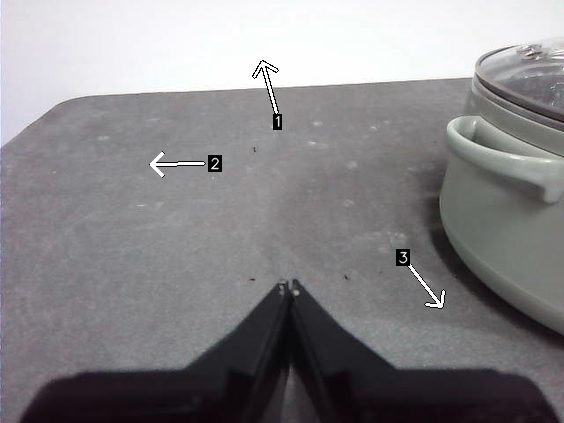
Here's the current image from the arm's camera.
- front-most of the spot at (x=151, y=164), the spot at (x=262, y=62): the spot at (x=151, y=164)
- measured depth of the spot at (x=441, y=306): 11.1 inches
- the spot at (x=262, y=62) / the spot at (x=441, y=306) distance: 23.4 inches
